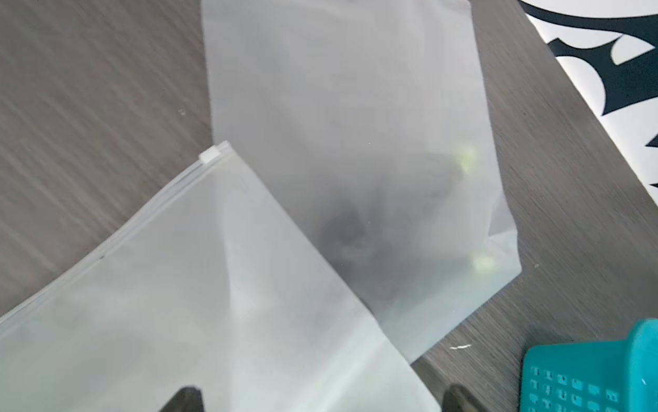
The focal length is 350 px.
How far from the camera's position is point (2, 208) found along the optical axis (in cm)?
18.4

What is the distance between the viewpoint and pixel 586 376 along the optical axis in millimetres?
270

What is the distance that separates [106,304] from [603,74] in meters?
0.555

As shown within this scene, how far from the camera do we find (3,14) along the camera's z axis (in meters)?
0.196

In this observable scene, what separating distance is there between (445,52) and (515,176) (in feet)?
0.450

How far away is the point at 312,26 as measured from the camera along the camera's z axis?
0.921ft

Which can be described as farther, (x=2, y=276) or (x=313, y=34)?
(x=313, y=34)

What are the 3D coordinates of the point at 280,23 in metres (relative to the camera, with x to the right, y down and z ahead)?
(-0.038, -0.131, 0.268)

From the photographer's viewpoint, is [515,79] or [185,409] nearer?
[185,409]

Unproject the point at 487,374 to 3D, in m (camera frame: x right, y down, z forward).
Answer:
(0.139, 0.138, 0.314)

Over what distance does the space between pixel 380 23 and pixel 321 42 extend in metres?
0.066

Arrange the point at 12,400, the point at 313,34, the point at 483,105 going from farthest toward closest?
the point at 483,105
the point at 313,34
the point at 12,400

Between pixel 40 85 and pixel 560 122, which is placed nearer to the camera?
pixel 40 85

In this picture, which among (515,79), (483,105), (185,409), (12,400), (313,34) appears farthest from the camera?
(515,79)

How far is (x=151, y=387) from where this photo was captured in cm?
20.2

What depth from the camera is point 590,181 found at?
421 millimetres

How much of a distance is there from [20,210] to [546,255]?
1.430 ft

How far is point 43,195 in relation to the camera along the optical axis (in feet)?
0.631

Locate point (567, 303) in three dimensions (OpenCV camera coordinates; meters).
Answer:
(0.246, 0.095, 0.372)

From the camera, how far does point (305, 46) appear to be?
0.275 m

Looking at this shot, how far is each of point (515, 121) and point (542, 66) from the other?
0.087 metres

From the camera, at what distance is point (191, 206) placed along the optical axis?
0.223 metres

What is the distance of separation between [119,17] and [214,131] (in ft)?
0.291
